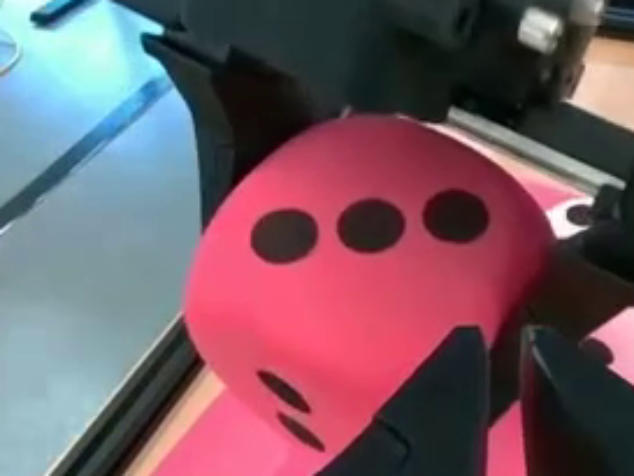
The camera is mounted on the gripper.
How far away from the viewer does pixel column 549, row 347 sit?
About 9.3 centimeters.
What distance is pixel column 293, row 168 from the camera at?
About 18.4 centimeters.
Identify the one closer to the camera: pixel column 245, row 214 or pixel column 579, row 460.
Pixel column 579, row 460.
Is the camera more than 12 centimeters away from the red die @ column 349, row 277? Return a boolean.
True
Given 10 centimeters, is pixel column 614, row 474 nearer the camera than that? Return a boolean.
True
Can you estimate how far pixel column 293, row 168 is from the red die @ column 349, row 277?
About 3.1 centimeters.
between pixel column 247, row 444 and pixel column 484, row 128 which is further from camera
Pixel column 247, row 444.
